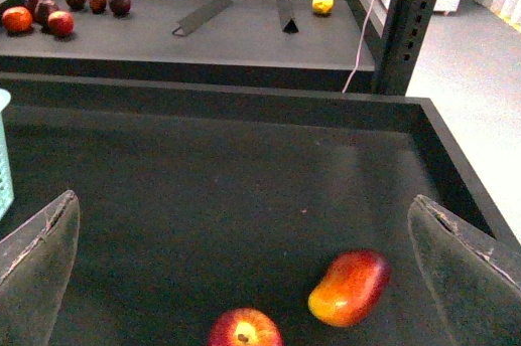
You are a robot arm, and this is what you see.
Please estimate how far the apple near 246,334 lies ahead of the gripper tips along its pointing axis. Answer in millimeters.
163 mm from the fingertips.
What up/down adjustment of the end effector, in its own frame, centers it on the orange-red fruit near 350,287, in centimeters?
You'd move 32.4 cm down.
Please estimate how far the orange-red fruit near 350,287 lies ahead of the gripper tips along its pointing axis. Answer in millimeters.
221 mm from the fingertips.
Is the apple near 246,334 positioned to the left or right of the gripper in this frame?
Should be right.
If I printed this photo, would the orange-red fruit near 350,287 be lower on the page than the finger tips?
Yes.
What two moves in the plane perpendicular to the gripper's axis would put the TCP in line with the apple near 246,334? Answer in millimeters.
It's 27 mm right and 320 mm down in the gripper's frame.
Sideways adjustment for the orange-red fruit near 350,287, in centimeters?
15.0 cm right.
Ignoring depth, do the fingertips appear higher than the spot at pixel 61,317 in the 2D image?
Yes.
